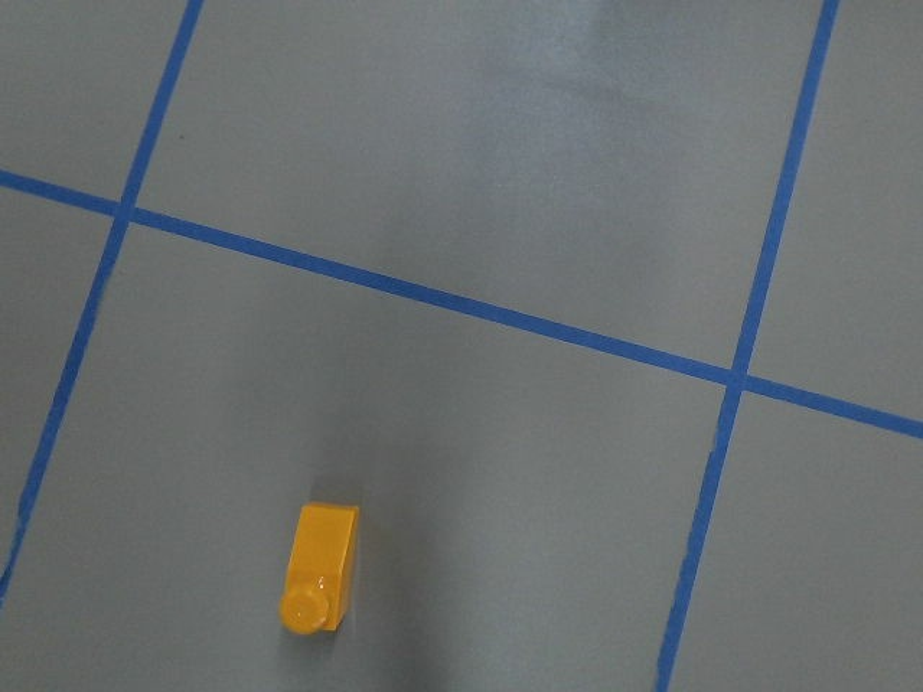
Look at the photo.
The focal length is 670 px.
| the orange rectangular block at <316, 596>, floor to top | 5.3 centimeters |
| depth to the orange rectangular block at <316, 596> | 35.5 centimeters |
